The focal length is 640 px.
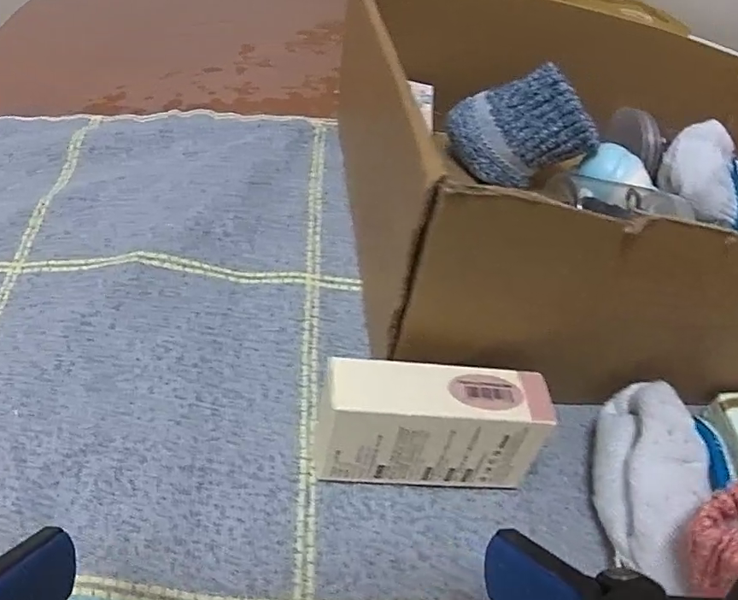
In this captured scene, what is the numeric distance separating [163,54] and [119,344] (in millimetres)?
313

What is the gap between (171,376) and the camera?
24.5cm

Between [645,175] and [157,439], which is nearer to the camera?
[157,439]

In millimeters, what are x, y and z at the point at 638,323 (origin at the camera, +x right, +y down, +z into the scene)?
(101, 6, 223)

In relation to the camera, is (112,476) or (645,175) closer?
(112,476)

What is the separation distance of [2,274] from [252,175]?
144 mm

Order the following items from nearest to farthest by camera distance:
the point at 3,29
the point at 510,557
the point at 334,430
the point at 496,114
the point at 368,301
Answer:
the point at 510,557 → the point at 334,430 → the point at 368,301 → the point at 496,114 → the point at 3,29

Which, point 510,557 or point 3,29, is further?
point 3,29

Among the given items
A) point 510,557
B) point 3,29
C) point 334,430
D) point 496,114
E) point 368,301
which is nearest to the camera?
point 510,557

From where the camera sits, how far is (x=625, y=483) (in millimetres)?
209

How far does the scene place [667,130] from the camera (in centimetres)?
41.2

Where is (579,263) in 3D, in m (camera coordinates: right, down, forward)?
(0.068, -0.013, 0.199)

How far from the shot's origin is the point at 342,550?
207 millimetres

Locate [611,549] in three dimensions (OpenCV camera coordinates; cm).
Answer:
(9.7, 9.2, 22.1)

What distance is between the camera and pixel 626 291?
0.687ft

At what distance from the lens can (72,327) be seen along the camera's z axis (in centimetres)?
25.3

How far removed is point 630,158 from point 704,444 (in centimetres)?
18.7

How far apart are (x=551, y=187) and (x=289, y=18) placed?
311 mm

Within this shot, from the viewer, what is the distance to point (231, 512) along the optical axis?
0.209 m

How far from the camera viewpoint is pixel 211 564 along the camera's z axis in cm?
19.4

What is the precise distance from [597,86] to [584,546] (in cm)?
29.6

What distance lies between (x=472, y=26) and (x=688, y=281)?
0.722ft

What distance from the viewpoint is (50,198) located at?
1.036 ft
